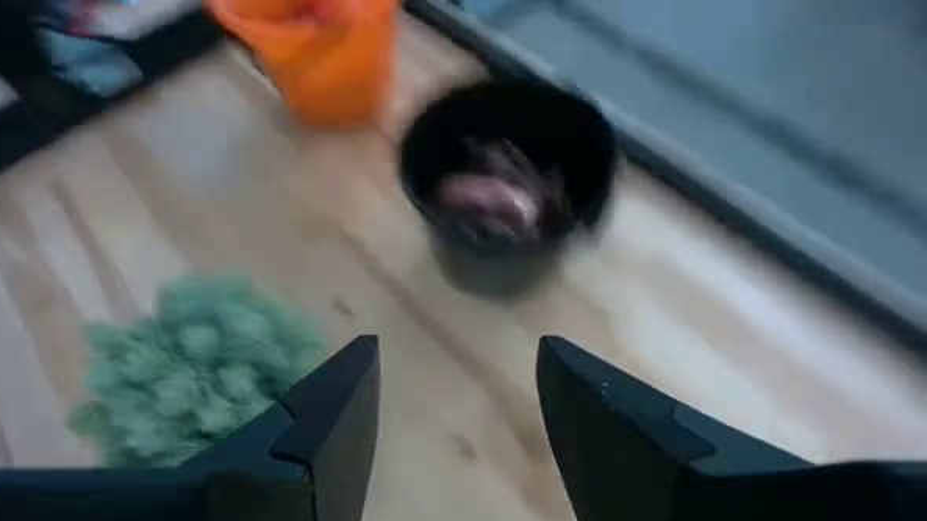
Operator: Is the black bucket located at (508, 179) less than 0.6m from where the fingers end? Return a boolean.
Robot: True
